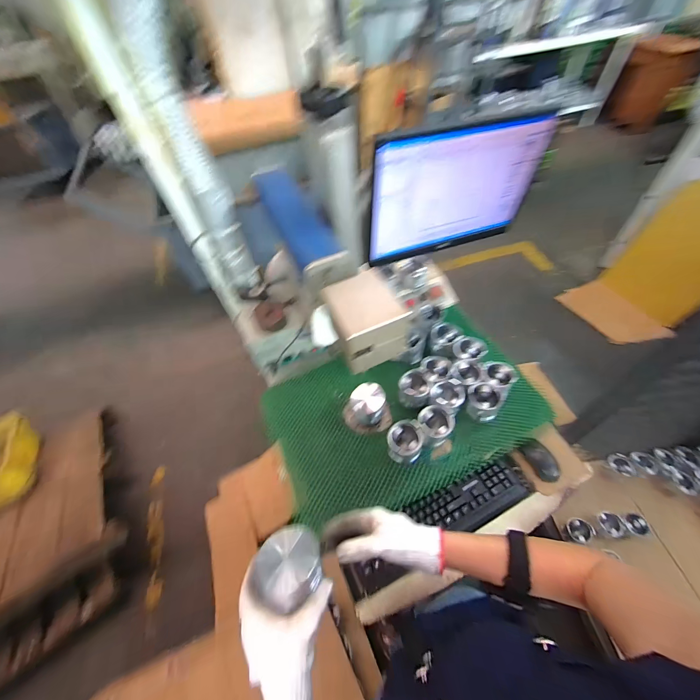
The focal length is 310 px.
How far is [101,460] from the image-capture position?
54.84 inches

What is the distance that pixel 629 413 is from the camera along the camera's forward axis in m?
1.065

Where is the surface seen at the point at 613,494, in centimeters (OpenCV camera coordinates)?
(103.1, 56.7, 120.0)

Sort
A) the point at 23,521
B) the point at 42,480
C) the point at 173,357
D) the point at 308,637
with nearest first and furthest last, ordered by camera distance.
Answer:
the point at 308,637
the point at 23,521
the point at 42,480
the point at 173,357

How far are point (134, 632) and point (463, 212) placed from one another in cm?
188.4

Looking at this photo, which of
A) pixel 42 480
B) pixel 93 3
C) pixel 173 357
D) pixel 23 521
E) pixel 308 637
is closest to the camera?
pixel 308 637

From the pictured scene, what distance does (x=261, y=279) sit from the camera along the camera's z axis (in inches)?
40.59

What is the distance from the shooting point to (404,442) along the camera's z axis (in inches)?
29.42

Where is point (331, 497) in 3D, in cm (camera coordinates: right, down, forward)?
(-4.3, 34.0, 70.4)

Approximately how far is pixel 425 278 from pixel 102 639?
1.778 meters

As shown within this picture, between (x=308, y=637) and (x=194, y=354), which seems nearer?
(x=308, y=637)

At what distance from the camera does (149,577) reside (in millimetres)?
1281

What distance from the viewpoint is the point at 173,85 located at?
0.606 metres

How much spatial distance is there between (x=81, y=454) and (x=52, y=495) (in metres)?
0.179

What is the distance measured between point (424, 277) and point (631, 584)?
1241 mm

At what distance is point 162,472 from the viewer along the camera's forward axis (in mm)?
1589

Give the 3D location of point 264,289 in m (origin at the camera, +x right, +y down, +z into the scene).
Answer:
(-0.250, -0.176, 0.895)

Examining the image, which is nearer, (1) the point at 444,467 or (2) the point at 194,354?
(1) the point at 444,467

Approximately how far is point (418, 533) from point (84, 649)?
1.546m

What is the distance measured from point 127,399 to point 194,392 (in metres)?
0.358

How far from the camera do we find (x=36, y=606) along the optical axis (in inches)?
44.94

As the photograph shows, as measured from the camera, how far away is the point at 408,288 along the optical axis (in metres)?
1.028
